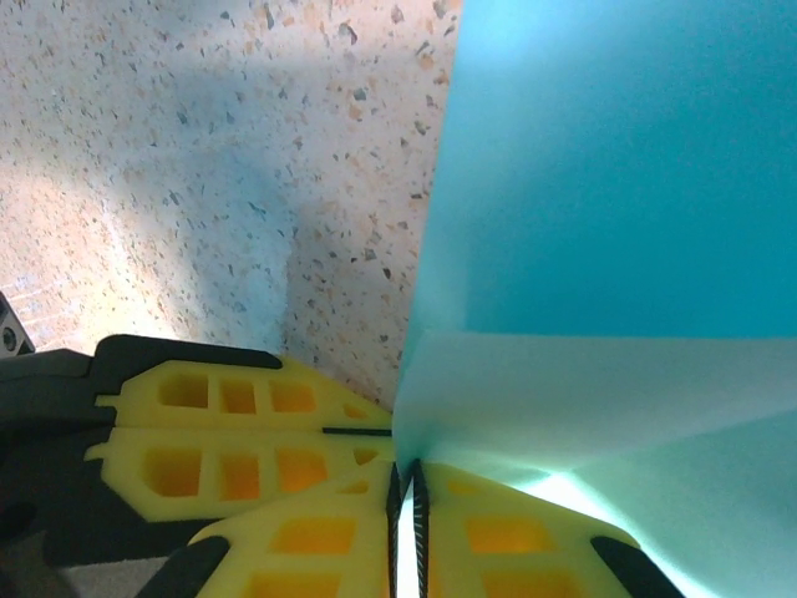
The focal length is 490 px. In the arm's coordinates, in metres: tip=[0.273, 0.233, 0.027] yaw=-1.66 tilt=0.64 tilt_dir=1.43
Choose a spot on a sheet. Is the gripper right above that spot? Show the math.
Sheet: at (623, 161)
Going straight down, the gripper lands at: (407, 485)
Gap right in the picture ≈ 0.025 m
Gap up in the picture ≈ 0.060 m
Picture right, in the arm's axes = (cos(yaw), sin(yaw)) = (cos(-1.66), sin(-1.66)) = (-0.089, -0.996)
Picture up, in the arm's axes = (-sin(yaw), cos(yaw)) = (0.996, -0.089)
Move = gap right · picture right + gap up · picture up = 0.025 · (-0.089, -0.996) + 0.060 · (0.996, -0.089) = (0.058, -0.030) m
Target = tip + move = (0.273, 0.233) + (0.058, -0.030) = (0.331, 0.203) m
Distance to move = √(0.058² + (-0.030)²) = 0.065 m
Lined up (within 0.02 m)? 0.065 ≥ 0.02, so no
